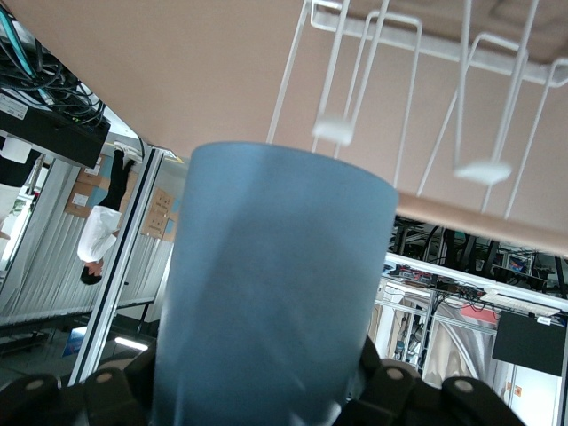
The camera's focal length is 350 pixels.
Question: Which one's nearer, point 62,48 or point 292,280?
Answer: point 292,280

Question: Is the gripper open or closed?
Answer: Closed around the cup

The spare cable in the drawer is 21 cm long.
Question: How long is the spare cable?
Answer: The spare cable is 21 cm long.

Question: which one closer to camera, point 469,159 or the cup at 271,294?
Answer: the cup at 271,294

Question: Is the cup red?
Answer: No, the cup is blue.

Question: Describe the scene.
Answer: The view is upside down, with a blue cup held up close by a dark gripper and a white wire rack on a tan surface behind it. In the background are a person in a white top and dark pants, cardboard boxes, metal framing and a lot of cables.

